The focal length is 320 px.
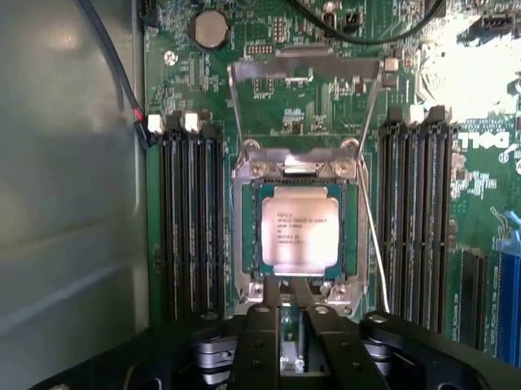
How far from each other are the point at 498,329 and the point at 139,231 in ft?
0.696

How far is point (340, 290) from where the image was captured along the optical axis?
17.9 cm

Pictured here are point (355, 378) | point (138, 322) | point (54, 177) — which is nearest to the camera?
point (355, 378)

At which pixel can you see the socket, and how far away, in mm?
[243, 243], 185 mm

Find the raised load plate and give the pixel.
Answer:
[305,69]

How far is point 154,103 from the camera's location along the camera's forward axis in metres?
0.188

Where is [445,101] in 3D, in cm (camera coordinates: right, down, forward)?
(10.1, -5.3, 17.2)

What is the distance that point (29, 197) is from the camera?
0.109 metres

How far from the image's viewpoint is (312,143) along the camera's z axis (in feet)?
0.593

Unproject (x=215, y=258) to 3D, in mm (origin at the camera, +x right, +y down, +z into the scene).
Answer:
(-26, 35, 190)

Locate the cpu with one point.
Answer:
(300, 230)

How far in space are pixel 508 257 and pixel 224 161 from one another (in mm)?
164

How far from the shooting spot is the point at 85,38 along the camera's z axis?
138 mm

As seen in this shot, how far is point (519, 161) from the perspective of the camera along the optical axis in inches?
6.74

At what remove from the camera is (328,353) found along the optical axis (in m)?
0.081

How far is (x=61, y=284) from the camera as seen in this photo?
0.126 metres

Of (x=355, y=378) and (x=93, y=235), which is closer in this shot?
(x=355, y=378)

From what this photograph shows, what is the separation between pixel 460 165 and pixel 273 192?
10.3 centimetres

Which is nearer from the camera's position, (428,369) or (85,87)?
(428,369)
